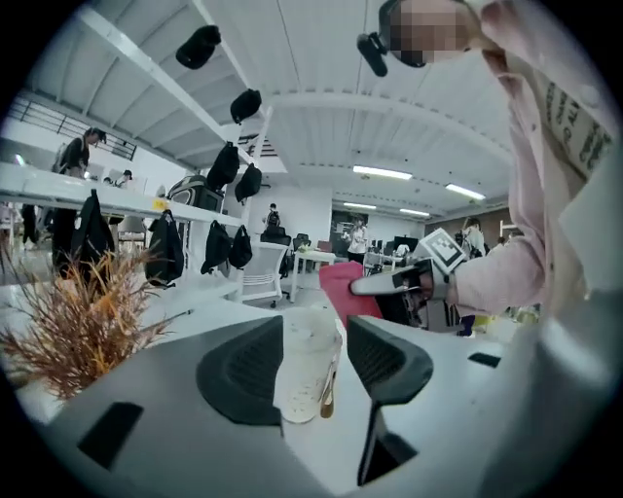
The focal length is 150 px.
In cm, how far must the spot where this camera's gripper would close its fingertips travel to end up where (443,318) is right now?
18.7

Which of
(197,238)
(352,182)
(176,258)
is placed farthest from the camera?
(352,182)

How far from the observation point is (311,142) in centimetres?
259.9

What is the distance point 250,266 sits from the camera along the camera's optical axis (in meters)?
1.11

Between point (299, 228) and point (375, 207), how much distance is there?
8.778ft

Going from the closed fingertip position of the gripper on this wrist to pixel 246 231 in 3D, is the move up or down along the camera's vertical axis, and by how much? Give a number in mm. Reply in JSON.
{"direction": "up", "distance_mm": 150}

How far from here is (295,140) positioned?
2577 mm

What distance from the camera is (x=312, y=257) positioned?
2093 millimetres

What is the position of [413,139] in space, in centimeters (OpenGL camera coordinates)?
(170.9, 184.4, -191.1)

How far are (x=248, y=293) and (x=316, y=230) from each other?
373.9 centimetres

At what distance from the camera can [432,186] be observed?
321.6 cm

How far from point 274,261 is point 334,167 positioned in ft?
10.38

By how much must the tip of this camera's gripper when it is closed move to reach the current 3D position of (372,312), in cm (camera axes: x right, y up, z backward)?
(8.0, -4.7, -9.2)

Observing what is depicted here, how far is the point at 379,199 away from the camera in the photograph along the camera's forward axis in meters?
4.80

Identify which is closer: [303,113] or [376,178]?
[303,113]

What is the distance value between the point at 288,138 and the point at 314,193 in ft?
7.38

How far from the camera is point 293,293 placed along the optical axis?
2126 mm

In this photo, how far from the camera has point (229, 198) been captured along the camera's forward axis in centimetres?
472.6

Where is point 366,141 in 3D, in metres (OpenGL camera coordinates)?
(0.977, 1.954, -2.310)

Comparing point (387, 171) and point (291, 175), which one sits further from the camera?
point (291, 175)

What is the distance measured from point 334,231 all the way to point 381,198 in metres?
2.04

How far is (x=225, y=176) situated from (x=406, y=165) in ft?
11.88

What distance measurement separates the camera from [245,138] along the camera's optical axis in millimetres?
3812

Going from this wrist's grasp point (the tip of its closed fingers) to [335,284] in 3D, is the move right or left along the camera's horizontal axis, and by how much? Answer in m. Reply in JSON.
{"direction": "right", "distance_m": 0.025}

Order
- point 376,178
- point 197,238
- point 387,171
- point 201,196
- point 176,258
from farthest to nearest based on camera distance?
point 376,178
point 387,171
point 197,238
point 201,196
point 176,258

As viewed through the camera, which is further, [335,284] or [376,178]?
[376,178]

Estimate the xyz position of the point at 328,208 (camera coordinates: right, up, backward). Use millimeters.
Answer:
(475, 1228, -4670)
